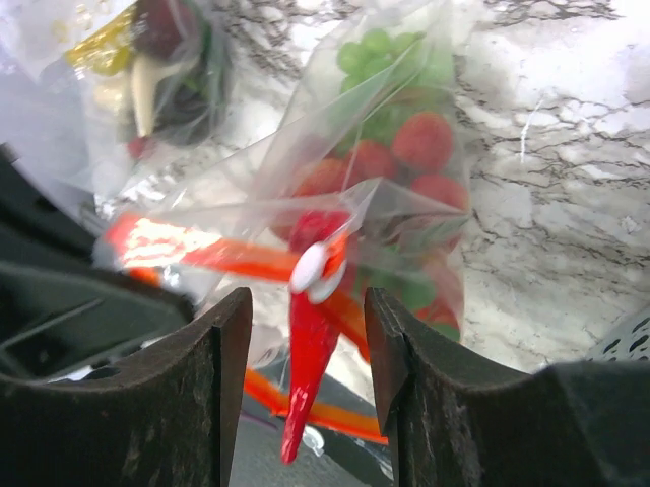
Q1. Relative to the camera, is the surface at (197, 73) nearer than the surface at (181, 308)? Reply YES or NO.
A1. NO

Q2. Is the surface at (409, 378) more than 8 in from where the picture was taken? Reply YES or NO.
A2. NO

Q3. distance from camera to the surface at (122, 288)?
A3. 6.1 in

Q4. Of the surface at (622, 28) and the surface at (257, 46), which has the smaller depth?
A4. the surface at (622, 28)

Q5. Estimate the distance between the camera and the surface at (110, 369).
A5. 3.0 in

